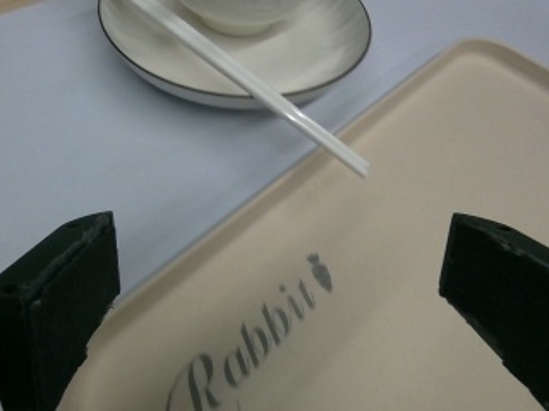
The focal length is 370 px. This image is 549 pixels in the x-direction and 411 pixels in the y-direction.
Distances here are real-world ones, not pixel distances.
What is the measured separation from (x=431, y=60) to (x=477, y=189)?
12.7 cm

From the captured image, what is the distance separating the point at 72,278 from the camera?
0.226ft

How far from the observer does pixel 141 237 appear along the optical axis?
185 millimetres

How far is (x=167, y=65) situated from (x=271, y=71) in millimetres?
71

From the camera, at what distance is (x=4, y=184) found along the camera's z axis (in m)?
0.186

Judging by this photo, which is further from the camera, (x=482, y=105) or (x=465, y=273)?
(x=482, y=105)

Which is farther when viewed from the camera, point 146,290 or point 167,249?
point 167,249

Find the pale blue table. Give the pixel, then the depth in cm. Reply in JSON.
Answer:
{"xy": [11, 144], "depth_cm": 19.9}

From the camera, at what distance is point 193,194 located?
0.203 metres

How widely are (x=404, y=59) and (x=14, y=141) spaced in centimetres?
28.1

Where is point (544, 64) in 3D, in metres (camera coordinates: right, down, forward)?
(0.208, -0.109, 0.302)

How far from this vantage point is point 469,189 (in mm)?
236

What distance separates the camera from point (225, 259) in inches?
7.25

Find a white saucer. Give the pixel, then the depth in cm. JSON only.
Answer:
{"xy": [295, 60], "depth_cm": 26.6}

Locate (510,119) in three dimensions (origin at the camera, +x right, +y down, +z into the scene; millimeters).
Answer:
(169, -62, 279)

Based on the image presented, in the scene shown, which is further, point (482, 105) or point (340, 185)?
point (482, 105)

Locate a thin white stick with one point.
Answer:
(259,89)

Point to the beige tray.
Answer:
[433, 281]

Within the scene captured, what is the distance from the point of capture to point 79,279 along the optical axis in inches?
2.82

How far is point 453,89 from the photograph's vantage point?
0.286 meters

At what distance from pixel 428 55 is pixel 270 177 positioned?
0.619ft
